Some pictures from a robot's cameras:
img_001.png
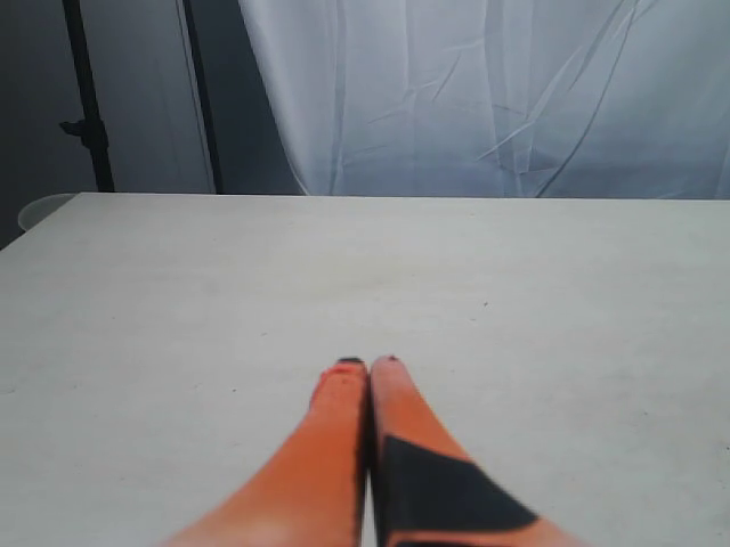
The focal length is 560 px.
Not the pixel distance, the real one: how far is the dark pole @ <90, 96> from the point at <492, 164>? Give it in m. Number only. 0.535
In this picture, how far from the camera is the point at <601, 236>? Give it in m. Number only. 0.611
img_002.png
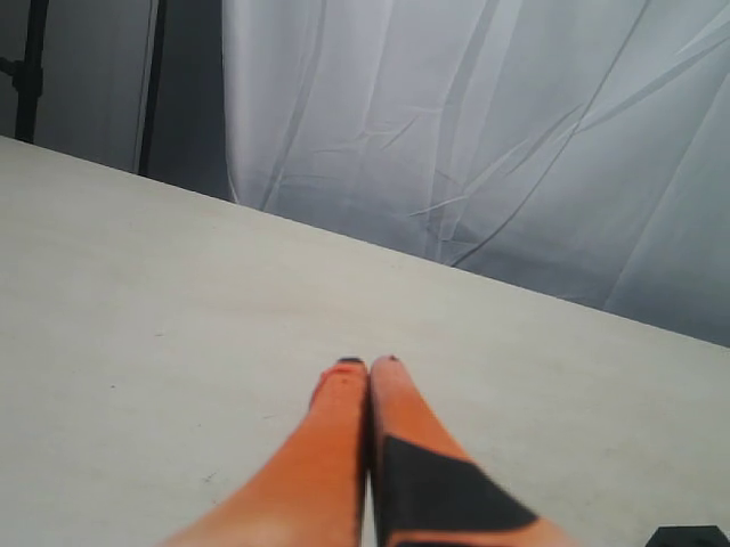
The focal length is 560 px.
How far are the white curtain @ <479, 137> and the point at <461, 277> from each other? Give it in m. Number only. 0.185
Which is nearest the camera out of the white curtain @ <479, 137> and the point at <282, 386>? point at <282, 386>
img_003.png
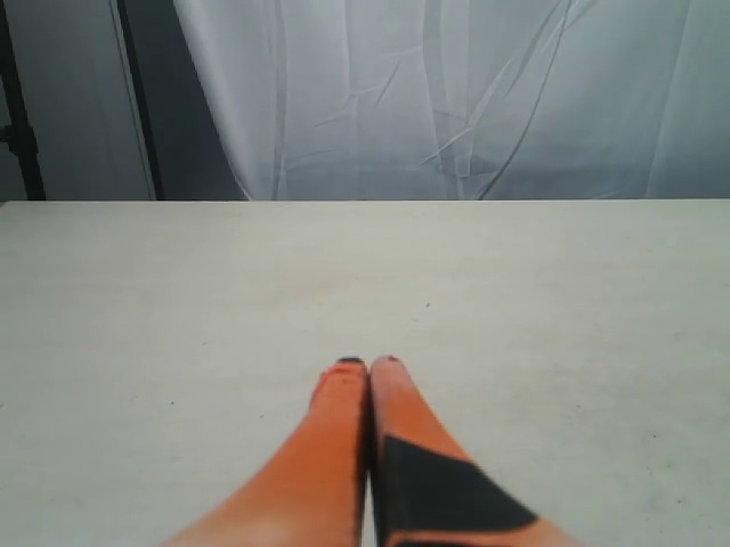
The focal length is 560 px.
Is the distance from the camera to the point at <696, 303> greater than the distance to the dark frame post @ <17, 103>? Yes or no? No
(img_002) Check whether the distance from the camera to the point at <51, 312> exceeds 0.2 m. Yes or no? Yes
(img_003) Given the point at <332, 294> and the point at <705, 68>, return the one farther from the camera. point at <705, 68>
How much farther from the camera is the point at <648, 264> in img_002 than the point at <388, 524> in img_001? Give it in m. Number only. 0.716
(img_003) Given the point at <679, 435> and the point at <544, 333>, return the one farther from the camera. point at <544, 333>
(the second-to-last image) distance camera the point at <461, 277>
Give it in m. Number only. 0.722
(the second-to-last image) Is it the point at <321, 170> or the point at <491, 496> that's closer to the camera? point at <491, 496>
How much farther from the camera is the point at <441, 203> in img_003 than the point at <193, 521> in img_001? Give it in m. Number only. 0.402
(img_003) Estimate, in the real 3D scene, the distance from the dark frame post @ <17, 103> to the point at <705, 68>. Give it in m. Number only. 0.858
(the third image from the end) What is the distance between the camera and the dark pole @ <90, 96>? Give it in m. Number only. 0.735
